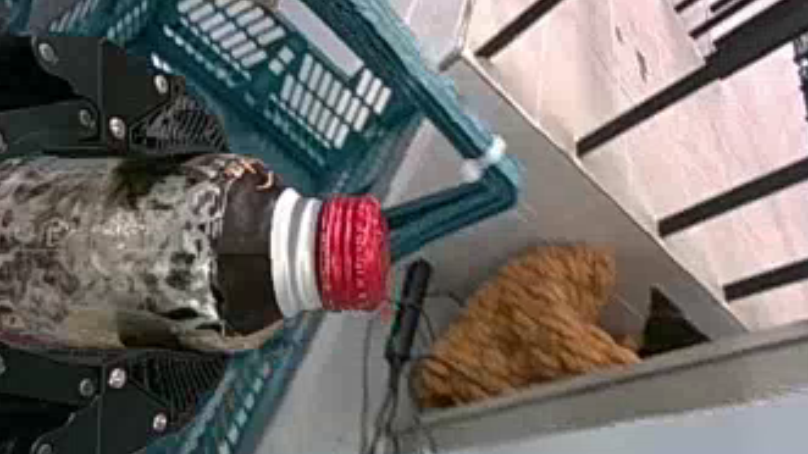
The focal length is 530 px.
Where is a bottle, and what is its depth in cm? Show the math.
Position in the image: (125, 252)
Edges: (172, 159), (172, 347)
Apparent size = 347 − 159 = 188 px
Physical size ≈ 5.3 cm
Depth = focal length × physical size ÷ apparent size = 530 × 5.3 ÷ 188 = 14.9 cm
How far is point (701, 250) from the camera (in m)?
1.267
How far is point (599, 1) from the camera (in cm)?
154.6
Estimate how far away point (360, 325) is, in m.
1.161
